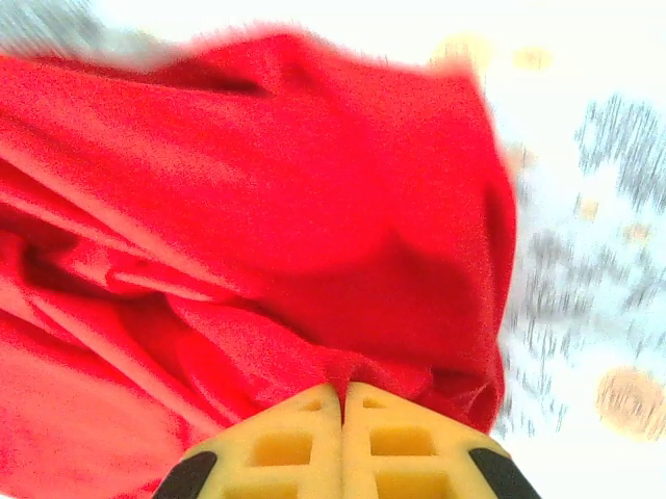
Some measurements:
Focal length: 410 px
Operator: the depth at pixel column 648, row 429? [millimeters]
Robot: 203 mm
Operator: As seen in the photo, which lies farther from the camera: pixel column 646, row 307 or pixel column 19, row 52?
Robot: pixel column 19, row 52
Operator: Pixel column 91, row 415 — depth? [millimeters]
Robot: 188 mm
